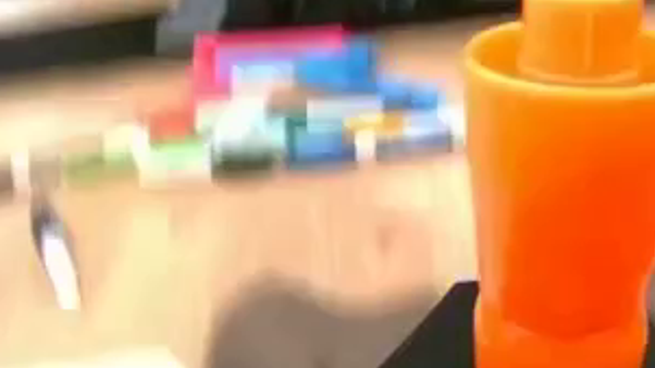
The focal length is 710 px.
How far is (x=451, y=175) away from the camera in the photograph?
409 millimetres

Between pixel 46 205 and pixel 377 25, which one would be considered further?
pixel 377 25

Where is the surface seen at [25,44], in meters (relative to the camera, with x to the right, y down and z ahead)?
(-0.244, -0.115, 0.629)

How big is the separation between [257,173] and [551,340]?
39.7 centimetres

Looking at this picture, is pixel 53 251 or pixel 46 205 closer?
pixel 53 251

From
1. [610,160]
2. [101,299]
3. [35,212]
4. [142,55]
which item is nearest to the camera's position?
[610,160]

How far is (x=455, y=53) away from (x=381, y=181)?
0.458 ft

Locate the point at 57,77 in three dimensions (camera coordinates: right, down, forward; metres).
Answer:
(-0.210, -0.085, 0.606)

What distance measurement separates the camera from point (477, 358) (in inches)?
2.71

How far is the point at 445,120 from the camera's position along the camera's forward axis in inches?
17.51

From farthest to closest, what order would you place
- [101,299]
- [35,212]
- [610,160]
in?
[35,212]
[101,299]
[610,160]

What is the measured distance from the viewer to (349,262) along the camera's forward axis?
37.9 cm

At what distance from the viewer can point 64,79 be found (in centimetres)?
60.2

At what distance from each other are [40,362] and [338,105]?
0.230 m

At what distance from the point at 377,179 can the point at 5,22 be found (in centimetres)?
41.6

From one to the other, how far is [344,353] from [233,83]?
28.5 centimetres

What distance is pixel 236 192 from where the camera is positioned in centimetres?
44.5

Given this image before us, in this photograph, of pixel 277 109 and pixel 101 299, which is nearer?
pixel 101 299

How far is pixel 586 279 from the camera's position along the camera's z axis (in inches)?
2.29

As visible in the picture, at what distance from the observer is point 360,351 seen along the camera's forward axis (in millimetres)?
296

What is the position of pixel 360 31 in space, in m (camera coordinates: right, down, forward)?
(0.027, -0.118, 0.551)

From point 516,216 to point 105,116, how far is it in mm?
520

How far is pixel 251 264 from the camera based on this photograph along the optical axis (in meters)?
0.395
